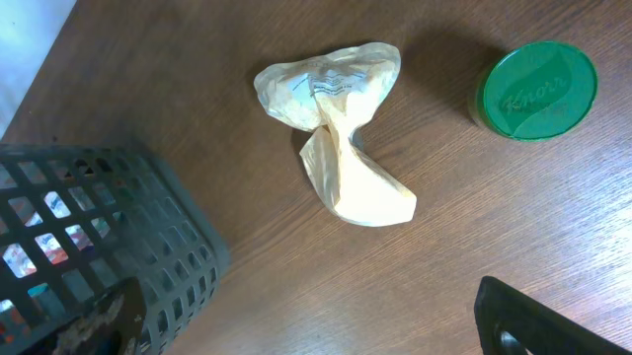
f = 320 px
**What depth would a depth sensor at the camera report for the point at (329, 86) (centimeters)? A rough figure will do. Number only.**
27

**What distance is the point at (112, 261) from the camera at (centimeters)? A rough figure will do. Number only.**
28

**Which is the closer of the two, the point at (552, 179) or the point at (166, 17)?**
point at (552, 179)

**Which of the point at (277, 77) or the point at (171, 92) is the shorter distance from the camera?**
point at (277, 77)

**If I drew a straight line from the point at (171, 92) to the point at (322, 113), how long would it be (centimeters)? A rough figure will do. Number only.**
24

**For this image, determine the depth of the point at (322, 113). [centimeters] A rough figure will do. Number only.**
27

